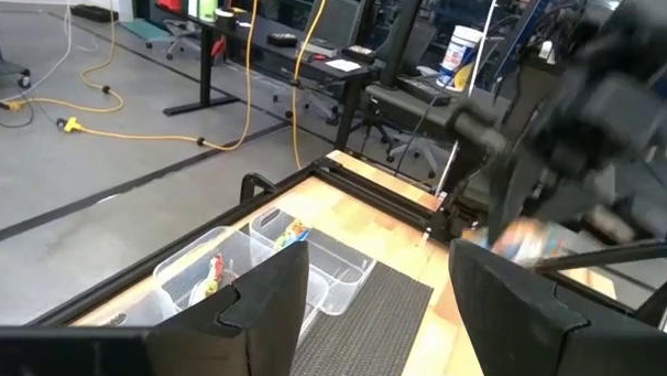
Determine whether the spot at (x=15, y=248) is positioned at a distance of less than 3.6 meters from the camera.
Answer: Yes.
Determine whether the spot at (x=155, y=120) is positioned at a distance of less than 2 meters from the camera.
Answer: No.
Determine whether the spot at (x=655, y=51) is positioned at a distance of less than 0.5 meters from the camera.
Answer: Yes.
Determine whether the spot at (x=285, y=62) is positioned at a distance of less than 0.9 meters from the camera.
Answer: No.
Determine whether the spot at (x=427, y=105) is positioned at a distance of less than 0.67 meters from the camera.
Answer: No.
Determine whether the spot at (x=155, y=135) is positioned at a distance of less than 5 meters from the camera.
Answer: Yes.
